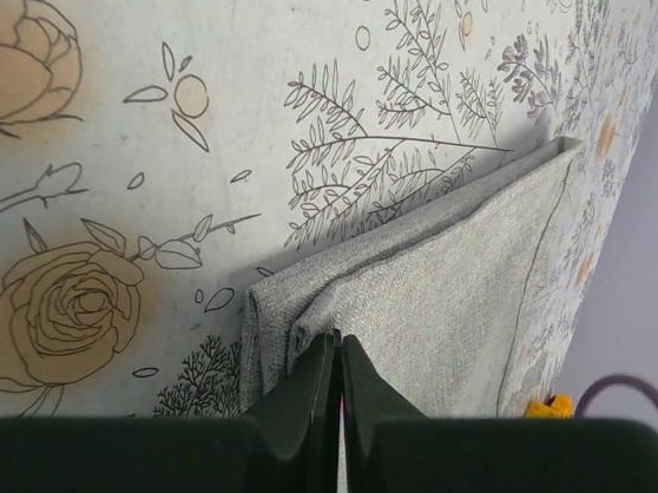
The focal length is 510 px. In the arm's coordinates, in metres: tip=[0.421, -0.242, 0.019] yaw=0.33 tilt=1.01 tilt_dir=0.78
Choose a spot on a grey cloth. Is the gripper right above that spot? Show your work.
Grey cloth: pixel (416, 287)
Going straight down, the gripper lands at: (319, 331)
Gap right in the image ~ 0.045 m
Gap up in the image ~ -0.003 m
Image right, in the arm's axes = (cos(yaw), sin(yaw)) = (cos(0.33), sin(0.33)) = (0.946, 0.324)
Image up, in the arm's axes = (-sin(yaw), cos(yaw)) = (-0.324, 0.946)
Move = gap right * image right + gap up * image up = 0.045 * (0.946, 0.324) + (-0.003) * (-0.324, 0.946) = (0.044, 0.012) m
Goal = tip + move = (0.421, -0.242) + (0.044, 0.012) = (0.465, -0.230) m
Length of the move = sqrt(0.044**2 + 0.012**2) = 0.046 m
Lined up (within 0.02 m)? 0.046 >= 0.02, so no
